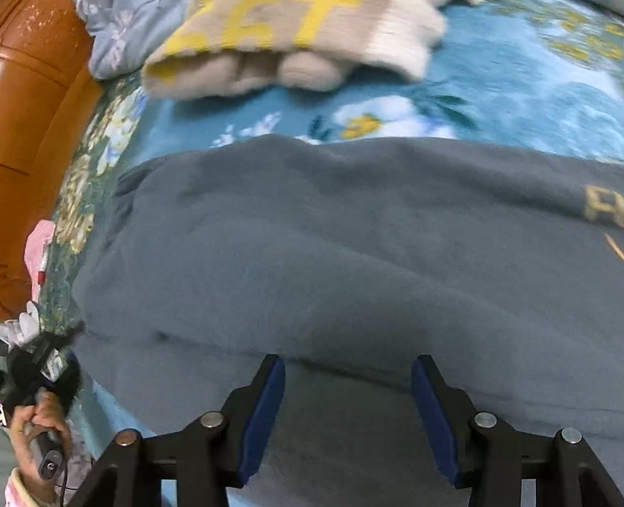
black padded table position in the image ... not in this picture
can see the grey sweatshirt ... yes
